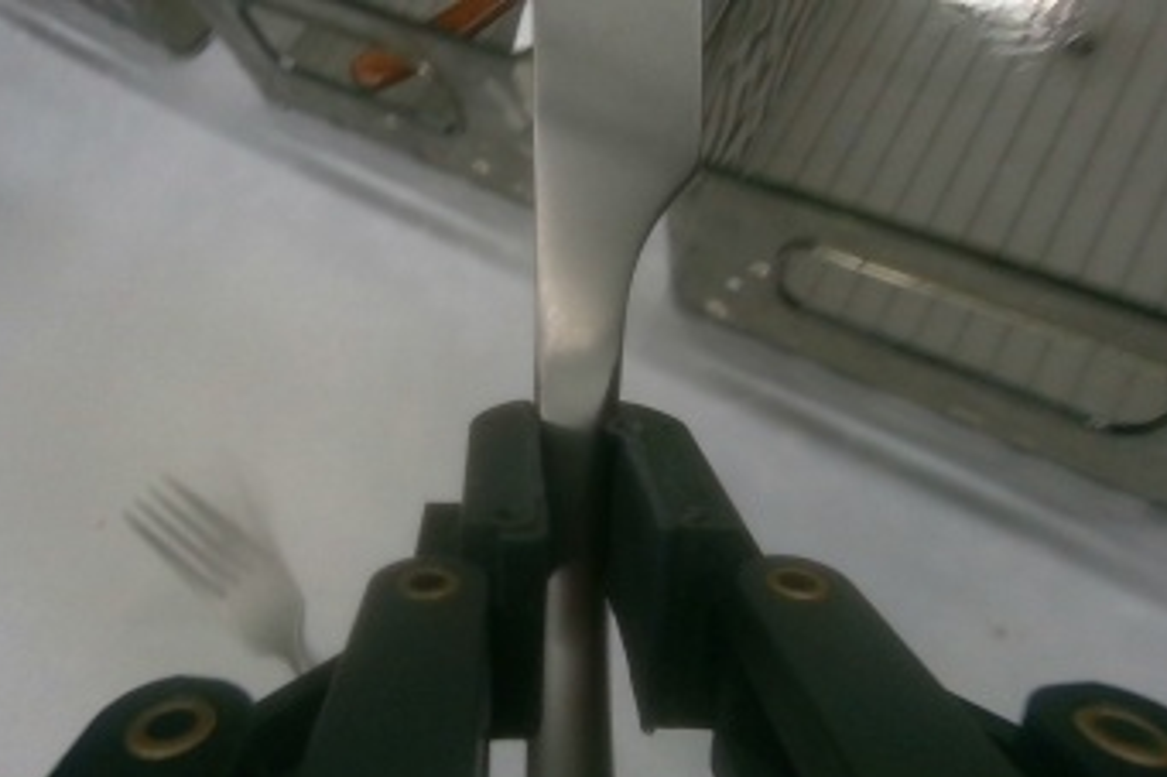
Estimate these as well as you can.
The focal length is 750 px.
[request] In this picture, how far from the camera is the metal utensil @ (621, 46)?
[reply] 8.4cm.
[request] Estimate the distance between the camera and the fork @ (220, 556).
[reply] 23.8cm.
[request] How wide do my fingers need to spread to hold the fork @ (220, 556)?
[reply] 2.6cm.
